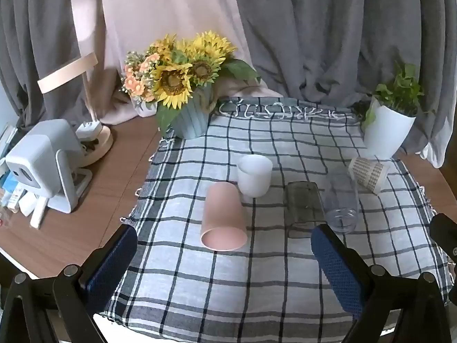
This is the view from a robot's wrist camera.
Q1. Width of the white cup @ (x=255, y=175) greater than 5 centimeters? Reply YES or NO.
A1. YES

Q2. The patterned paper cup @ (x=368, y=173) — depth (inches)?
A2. Depth: 15.0 inches.

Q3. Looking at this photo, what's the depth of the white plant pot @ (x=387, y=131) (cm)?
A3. Roughly 42.3 centimeters.

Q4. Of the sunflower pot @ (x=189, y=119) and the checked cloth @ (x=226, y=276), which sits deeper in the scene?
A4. It would be the sunflower pot.

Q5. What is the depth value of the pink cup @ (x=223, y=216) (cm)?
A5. Somewhere near 31.4 centimeters.

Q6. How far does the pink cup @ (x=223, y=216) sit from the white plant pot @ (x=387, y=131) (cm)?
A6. Roughly 46.6 centimeters.

